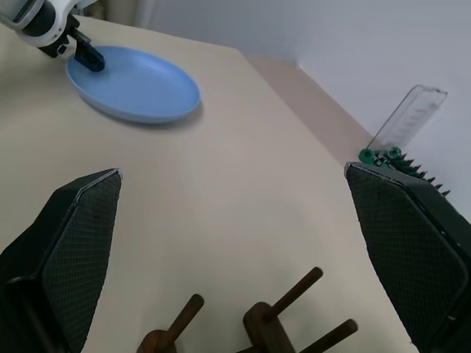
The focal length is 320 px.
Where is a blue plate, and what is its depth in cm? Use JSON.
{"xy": [172, 97], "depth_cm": 49.8}
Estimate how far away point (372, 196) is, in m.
0.087
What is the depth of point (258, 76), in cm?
73.6
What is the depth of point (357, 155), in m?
0.607
